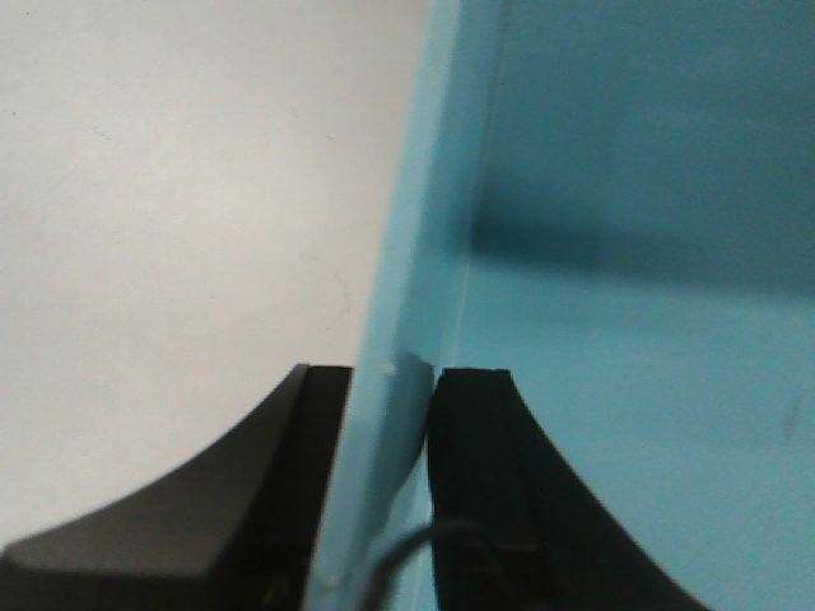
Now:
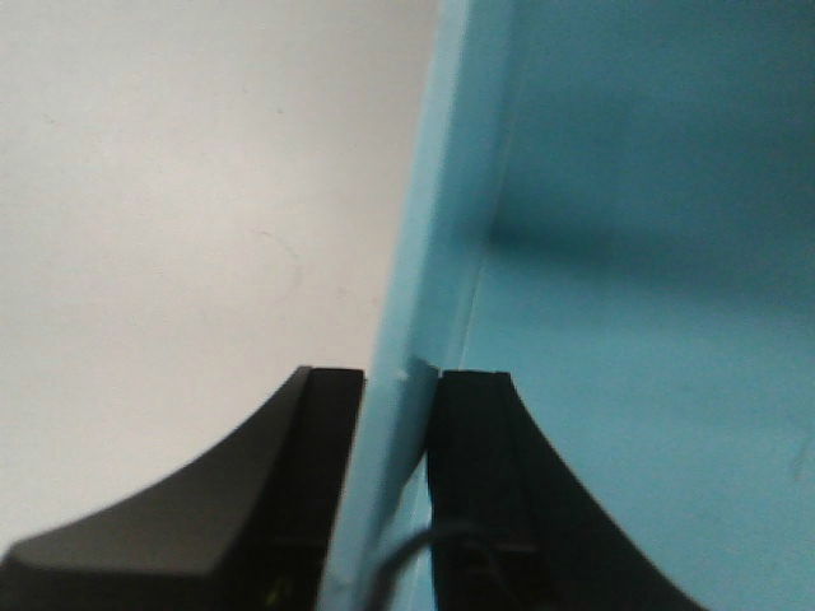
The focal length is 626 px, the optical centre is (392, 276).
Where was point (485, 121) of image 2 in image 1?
[480, 133]
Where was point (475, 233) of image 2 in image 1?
[469, 236]
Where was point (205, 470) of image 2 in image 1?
on the gripper
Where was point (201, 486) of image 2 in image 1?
on the gripper
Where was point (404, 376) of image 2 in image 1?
moved
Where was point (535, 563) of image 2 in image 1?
on the gripper
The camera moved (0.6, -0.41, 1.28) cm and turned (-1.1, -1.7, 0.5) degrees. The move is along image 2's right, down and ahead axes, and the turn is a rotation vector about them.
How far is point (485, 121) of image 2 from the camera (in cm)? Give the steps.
Same point in image 1: (480, 133)
Lens distortion: small
Corrected for the turn = (480, 133) rotated by (1.1, 1.7, -0.5) degrees = (498, 119)
Parallax in x = 498 - 485 = 13 px
Pixels from centre = 498 - 392 = 106 px
Depth = (focal length · move right - pixels from centre · move ahead) / parallax = (626 · 0.6 - 106 · 1.28) / 13 = (375.6 - 135.68) / 13 = 239.92 / 13 = 18.5 cm
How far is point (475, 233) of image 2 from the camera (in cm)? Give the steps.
Same point in image 1: (469, 236)
Lens distortion: small
Corrected for the turn = (469, 236) rotated by (1.1, 1.7, -0.5) degrees = (488, 223)
Parallax in x = 488 - 475 = 13 px
Pixels from centre = 488 - 392 = 96 px
Depth = (focal length · move right - pixels from centre · move ahead) / parallax = (626 · 0.6 - 96 · 1.28) / 13 = (375.6 - 122.88) / 13 = 252.72 / 13 = 19.4 cm
